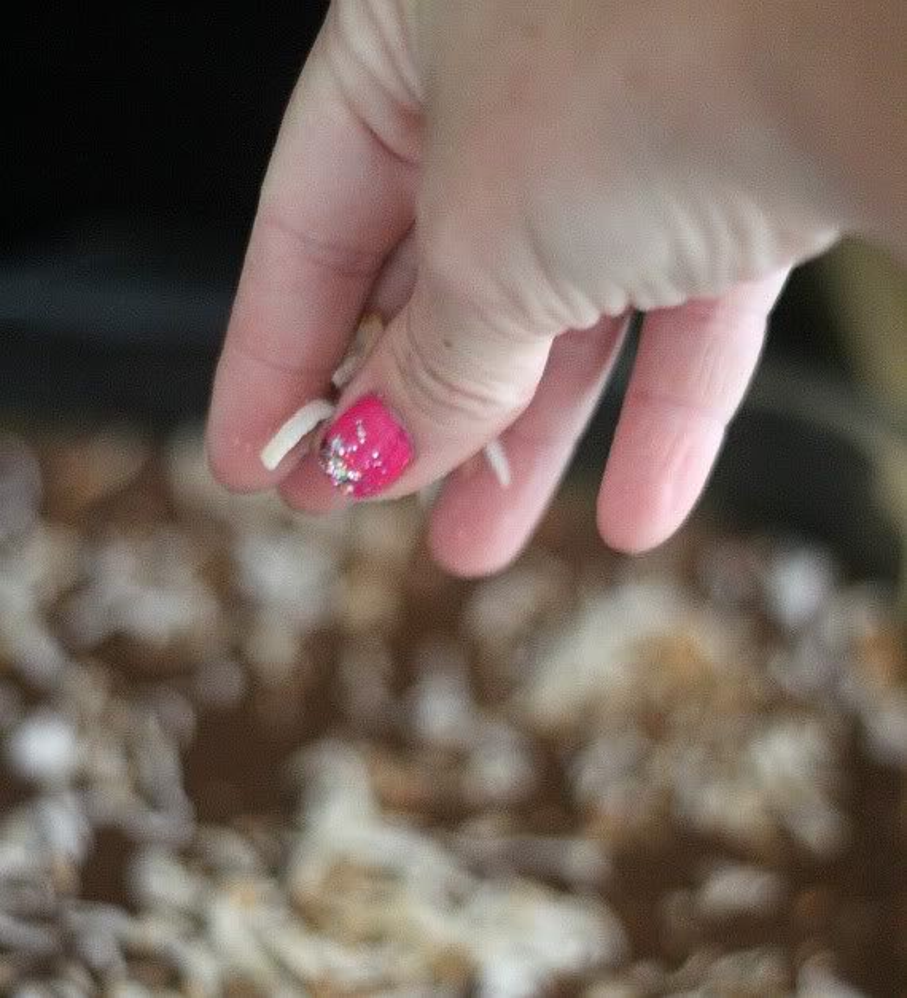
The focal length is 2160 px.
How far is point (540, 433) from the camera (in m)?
0.333
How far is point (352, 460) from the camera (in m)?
0.290
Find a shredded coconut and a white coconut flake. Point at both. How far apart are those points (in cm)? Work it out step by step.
Shredded coconut: at (295, 432), depth ≈ 31.2 cm
White coconut flake: at (358, 349), depth ≈ 31.4 cm
Gap in the image plane ≈ 1.5 cm
Depth gap = 31.4 - 31.2 = 0.2 cm
Total distance = sqrt(gap in the image plane^2 + depth gap^2) = sqrt(1.5^2 + 0.2^2) = 1.5 cm
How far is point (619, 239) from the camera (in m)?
0.242
